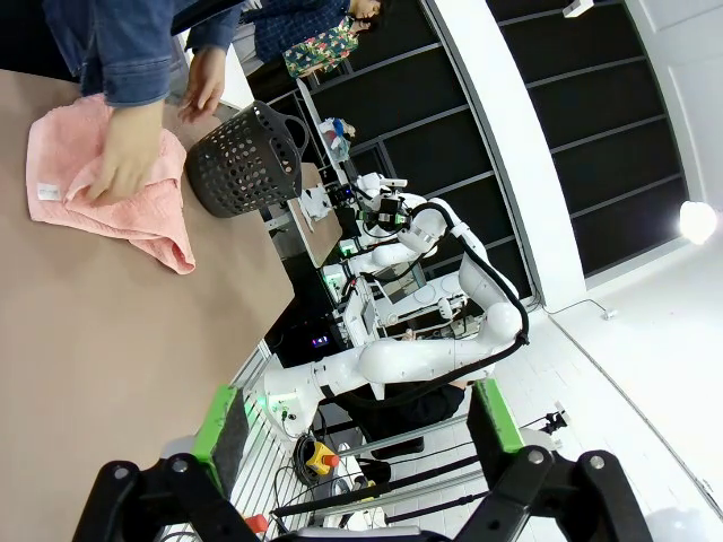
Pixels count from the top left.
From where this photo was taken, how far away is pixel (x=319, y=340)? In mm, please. 2888 millimeters
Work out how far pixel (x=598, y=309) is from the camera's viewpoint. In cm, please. 357.1 centimeters
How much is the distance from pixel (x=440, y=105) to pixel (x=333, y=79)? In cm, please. 122.9 centimeters
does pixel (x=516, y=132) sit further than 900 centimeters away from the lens no
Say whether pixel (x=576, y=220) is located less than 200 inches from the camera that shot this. yes
